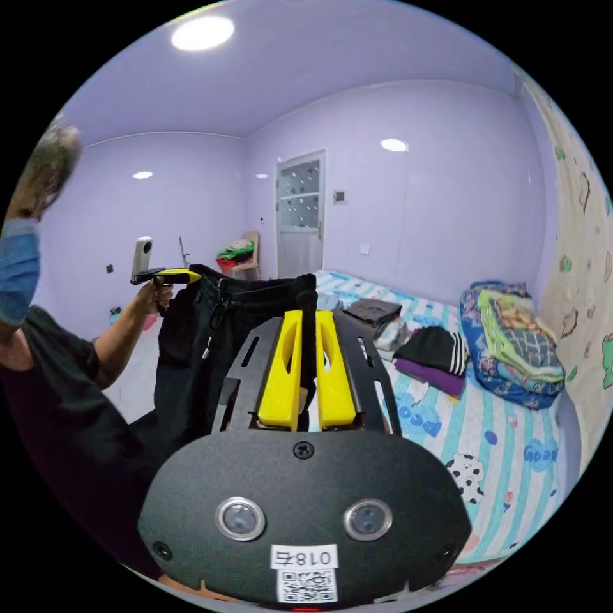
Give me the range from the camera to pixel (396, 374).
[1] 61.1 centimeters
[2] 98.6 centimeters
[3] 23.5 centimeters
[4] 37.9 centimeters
[1]
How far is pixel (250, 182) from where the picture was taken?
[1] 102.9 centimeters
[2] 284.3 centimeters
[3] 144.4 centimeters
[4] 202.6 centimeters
[4]
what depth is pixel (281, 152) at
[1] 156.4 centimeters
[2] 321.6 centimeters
[1]
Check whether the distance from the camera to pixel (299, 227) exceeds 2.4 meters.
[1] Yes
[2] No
[2]
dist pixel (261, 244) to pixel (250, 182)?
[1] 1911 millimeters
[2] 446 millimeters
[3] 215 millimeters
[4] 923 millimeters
[4]
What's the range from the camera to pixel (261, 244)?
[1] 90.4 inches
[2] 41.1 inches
[1]
